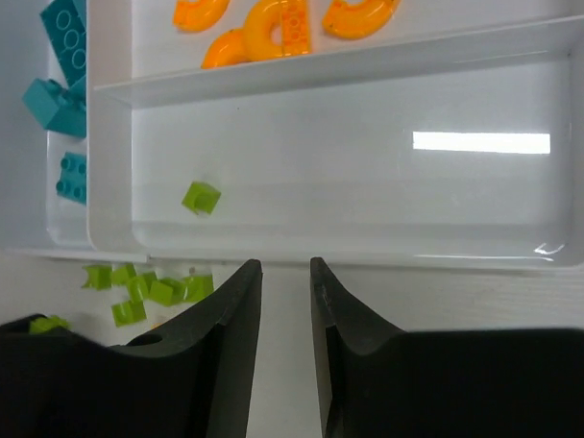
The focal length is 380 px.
camera-to-spot at pixel <328, 375> distance (cm): 7
the spot at pixel <264, 231> depth (from camera) (cm): 23
the spot at pixel <155, 102> depth (cm): 25
the spot at pixel <177, 18> depth value (cm): 24
viewer distance to the spot at pixel <224, 152> (cm): 24
the spot at pixel <293, 281> camera range (cm): 23
